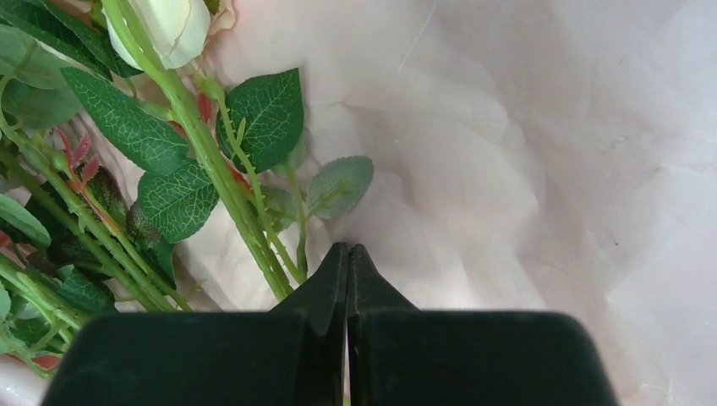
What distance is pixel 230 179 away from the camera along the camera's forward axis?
4.96 inches

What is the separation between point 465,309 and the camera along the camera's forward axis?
138 mm

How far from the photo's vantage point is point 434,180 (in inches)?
5.00

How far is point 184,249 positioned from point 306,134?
0.084 metres

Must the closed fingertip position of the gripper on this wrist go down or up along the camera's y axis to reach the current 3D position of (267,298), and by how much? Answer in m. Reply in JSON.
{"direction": "down", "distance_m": 0.023}

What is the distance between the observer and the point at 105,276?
0.519ft

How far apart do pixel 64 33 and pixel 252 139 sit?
2.65 inches

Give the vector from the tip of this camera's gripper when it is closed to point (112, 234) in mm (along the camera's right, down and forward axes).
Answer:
(-100, -6, 6)

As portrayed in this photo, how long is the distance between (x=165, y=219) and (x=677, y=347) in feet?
0.614

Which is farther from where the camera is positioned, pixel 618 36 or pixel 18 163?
pixel 18 163

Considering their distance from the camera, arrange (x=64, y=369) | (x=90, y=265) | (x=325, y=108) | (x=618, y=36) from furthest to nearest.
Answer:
1. (x=90, y=265)
2. (x=325, y=108)
3. (x=618, y=36)
4. (x=64, y=369)

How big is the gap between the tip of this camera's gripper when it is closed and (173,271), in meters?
0.083

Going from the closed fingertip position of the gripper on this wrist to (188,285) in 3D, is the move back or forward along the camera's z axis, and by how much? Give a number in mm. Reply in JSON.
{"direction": "forward", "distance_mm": 25}

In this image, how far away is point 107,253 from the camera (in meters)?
0.157

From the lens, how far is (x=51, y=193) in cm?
15.1

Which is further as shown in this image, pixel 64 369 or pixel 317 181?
pixel 317 181

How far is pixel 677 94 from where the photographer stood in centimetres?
10.2

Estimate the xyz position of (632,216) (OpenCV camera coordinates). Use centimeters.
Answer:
(8.8, 0.3, 11.4)

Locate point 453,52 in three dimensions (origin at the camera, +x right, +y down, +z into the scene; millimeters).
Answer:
(31, -48, 113)

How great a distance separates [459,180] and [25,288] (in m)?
0.162

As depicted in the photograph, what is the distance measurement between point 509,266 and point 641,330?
0.049m

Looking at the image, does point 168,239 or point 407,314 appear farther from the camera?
point 168,239

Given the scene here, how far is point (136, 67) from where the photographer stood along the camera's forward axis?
0.379 ft

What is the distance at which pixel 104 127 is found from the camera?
0.440ft

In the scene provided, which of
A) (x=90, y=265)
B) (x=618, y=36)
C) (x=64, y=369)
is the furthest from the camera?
(x=90, y=265)

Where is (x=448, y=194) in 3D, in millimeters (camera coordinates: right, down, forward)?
(33, -5, 127)

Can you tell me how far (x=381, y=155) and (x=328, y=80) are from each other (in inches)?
1.25
